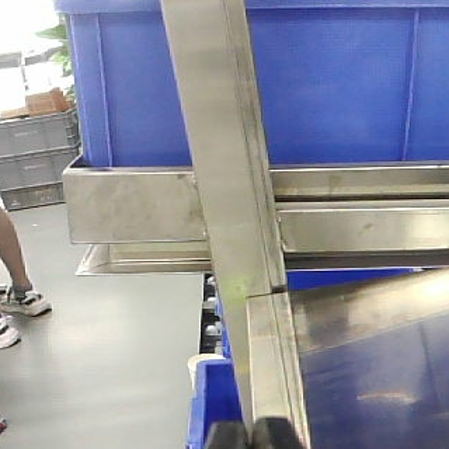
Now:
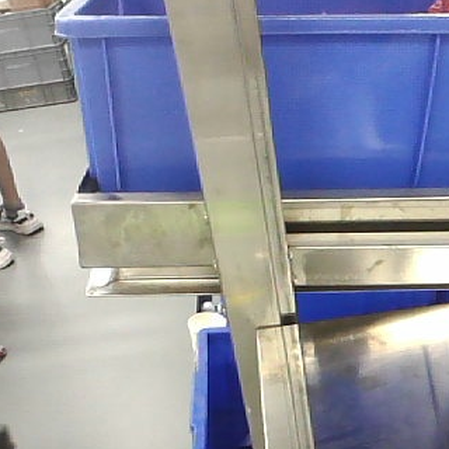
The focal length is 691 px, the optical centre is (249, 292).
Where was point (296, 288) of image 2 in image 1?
[286, 259]
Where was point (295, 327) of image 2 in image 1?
[285, 294]
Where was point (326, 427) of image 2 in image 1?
[314, 363]
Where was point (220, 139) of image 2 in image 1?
[208, 103]
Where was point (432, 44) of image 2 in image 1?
[411, 18]
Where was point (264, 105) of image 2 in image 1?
[249, 67]
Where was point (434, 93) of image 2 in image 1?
[416, 70]
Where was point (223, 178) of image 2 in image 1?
[211, 141]
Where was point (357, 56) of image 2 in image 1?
[339, 33]
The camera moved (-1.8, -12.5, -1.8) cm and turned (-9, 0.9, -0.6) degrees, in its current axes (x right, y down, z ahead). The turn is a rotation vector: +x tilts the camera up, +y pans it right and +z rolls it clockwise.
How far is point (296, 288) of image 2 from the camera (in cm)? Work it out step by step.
Match in image 1: (286, 259)
Lens distortion: small
With the camera's turn undone = (286, 259) rotated by (9, -0.9, 0.6) degrees = (277, 149)
Disparity in y = 149 - 288 = -139 px
Pixels from centre = 149 - 292 = -143 px
Depth = (focal length * move down - pixels from centre * move ahead) / disparity = (691 * (-12.5) - (-143) * (-1.8)) / (-139) = (-8637.5 - 257.4) / (-139) = -8894.9 / (-139) = 64.0 cm
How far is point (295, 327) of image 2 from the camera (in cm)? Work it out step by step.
Match in image 1: (285, 294)
Lens distortion: small
With the camera's turn undone = (285, 294) rotated by (9, -0.9, 0.6) degrees = (275, 185)
Disparity in y = 185 - 327 = -142 px
Pixels from centre = 185 - 292 = -107 px
Depth = (focal length * move down - pixels from centre * move ahead) / disparity = (691 * (-12.5) - (-107) * (-1.8)) / (-142) = (-8637.5 - 192.6) / (-142) = -8830.1 / (-142) = 62.2 cm
